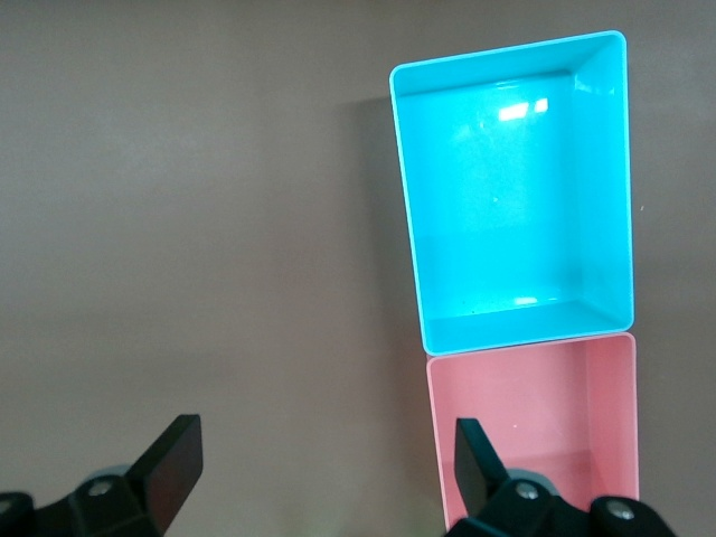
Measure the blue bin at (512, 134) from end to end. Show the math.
Actual span ~ 31.0 cm
Edge pixels: (505, 48), (543, 340)
Apparent span = sqrt((543 - 505)**2 + (340 - 48)**2) = 294 px
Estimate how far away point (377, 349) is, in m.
0.583
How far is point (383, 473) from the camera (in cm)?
61.6
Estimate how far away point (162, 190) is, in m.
0.556
